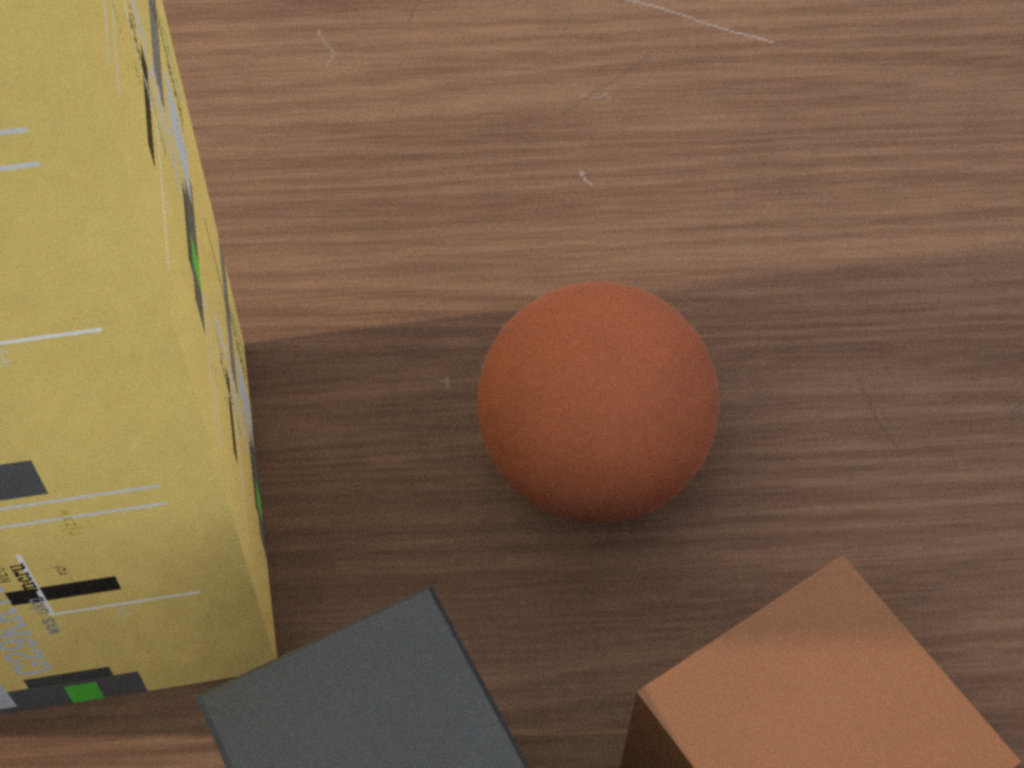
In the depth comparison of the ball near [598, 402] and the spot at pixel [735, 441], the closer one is the ball near [598, 402].
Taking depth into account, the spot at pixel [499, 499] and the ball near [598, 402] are 1.7 in apart.
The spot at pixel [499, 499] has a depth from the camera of 11.8 in.
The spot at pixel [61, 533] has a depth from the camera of 8.9 in.
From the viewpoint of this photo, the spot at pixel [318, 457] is 12.0 in away.
